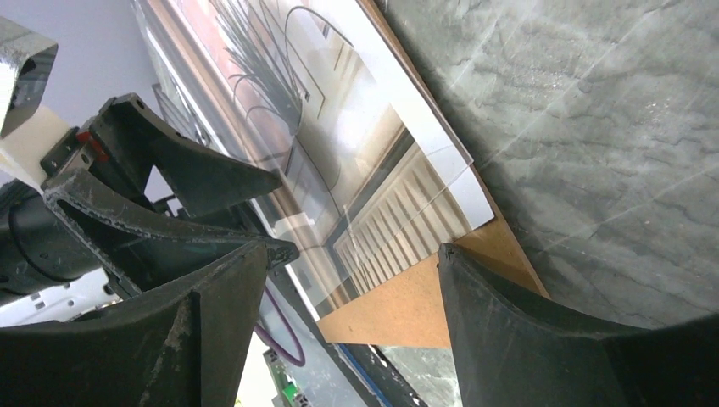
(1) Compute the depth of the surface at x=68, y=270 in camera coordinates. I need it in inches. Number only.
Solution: 8.3
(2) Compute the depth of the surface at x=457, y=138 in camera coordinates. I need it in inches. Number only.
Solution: 5.1
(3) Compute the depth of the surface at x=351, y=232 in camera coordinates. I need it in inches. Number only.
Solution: 8.8
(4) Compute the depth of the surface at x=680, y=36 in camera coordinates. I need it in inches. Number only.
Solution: 3.0
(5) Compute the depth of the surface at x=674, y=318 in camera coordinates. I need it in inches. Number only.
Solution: 4.0
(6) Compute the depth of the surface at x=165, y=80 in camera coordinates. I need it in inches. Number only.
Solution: 20.9
